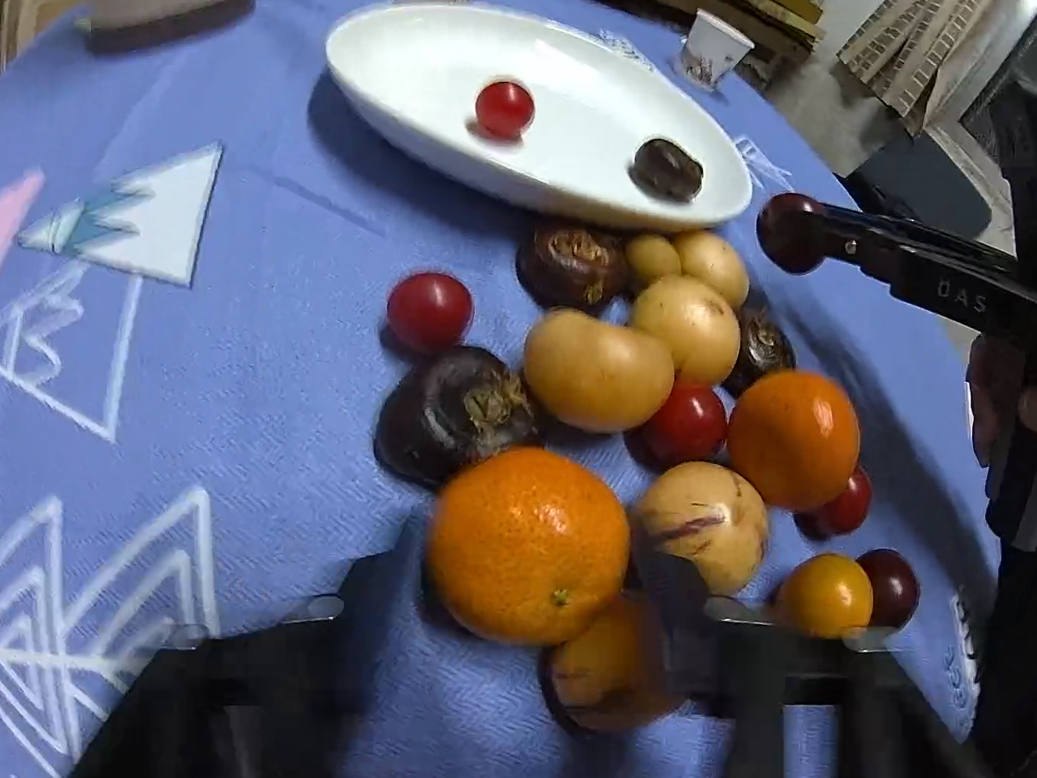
The cherry tomato seen at column 429, row 306 is roughly 0.026 meters across.
Between the cherry tomato seen at column 429, row 306 and the red tomato seen at column 685, row 430, the distance is 0.087 meters.
Side to side, the width of the orange seen at column 529, row 535 is about 0.044 meters.
Between the cherry tomato seen at column 429, row 306 and the orange seen at column 529, row 535, the one more in the foreground is the orange.
When the white plate and the red tomato seen at column 685, row 430 are compared by camera distance, the farther is the white plate.
